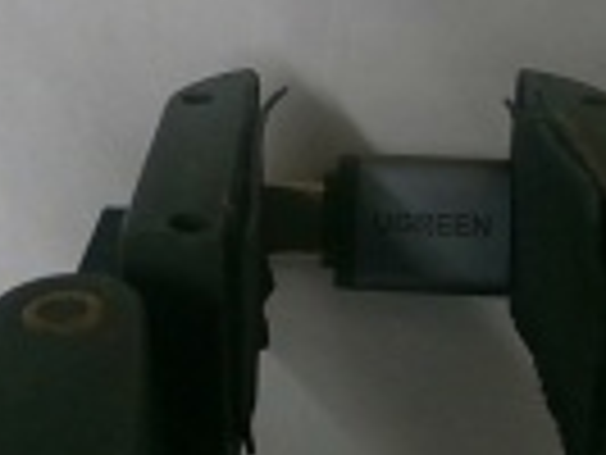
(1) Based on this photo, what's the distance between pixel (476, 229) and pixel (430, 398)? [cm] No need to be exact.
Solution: 3 cm.
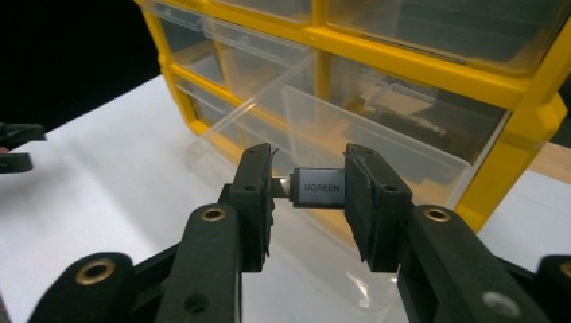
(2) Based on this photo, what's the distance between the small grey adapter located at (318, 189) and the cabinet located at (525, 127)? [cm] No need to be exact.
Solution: 11 cm.
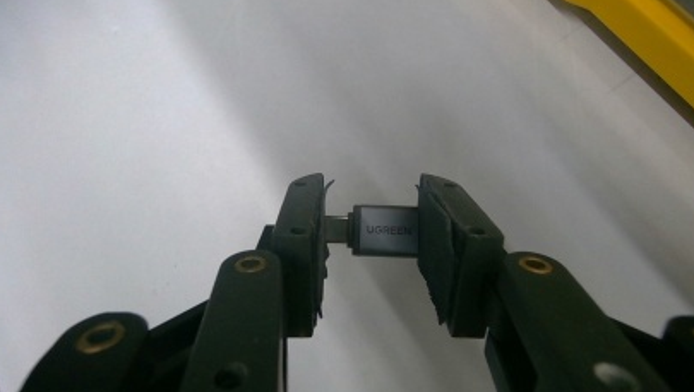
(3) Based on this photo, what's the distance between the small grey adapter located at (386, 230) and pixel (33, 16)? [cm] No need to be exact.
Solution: 22 cm.
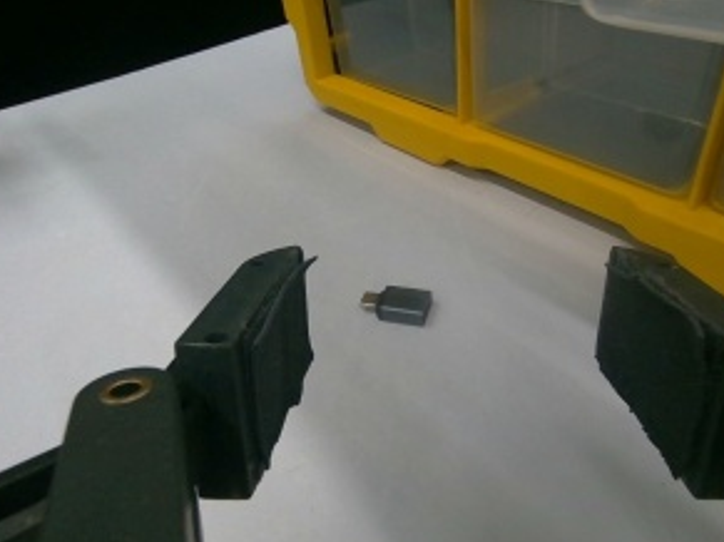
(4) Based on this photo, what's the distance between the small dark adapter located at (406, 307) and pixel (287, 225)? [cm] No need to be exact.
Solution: 9 cm.
